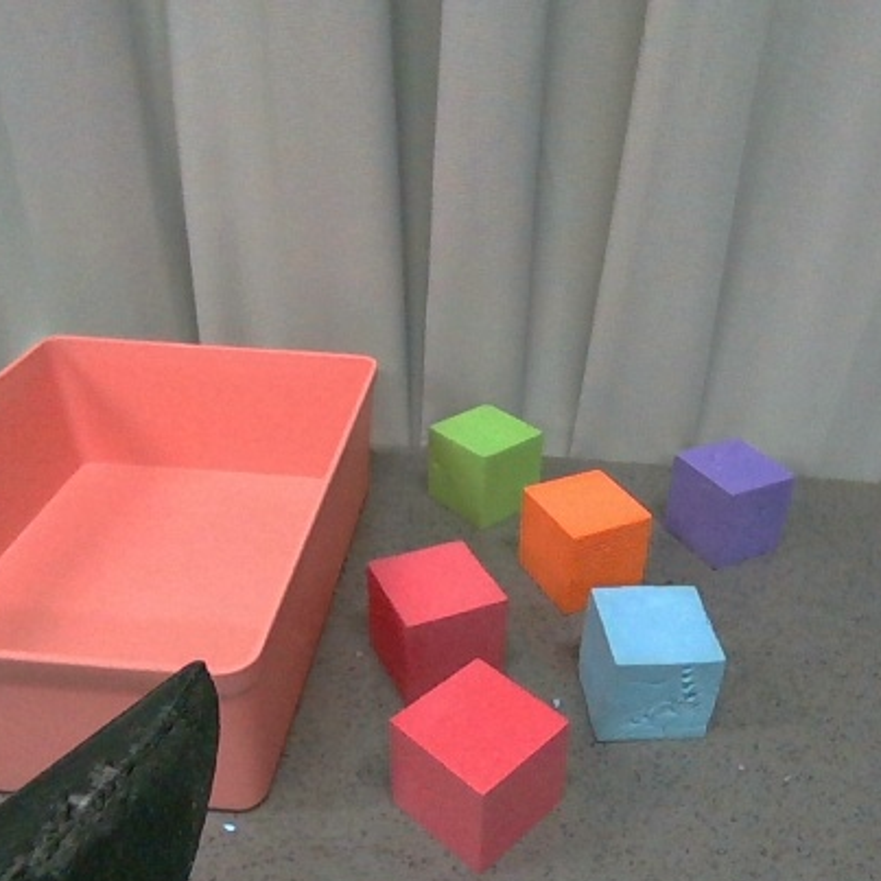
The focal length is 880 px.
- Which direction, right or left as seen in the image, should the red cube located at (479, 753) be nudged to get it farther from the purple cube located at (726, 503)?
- Left.
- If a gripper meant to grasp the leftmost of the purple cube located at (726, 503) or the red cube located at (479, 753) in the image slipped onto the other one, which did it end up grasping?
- The purple cube.
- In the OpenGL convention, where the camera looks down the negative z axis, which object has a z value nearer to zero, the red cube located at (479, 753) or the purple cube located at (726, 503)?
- The red cube.
